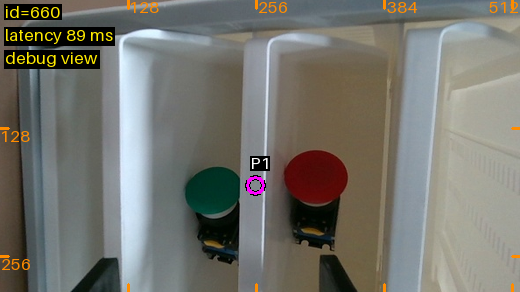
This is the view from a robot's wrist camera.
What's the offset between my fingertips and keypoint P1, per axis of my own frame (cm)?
Seen from the gripper's frame, the fingertips reach keypoint P1 by moving 1.6 cm to the right, 4.0 cm up and 0.5 cm back.
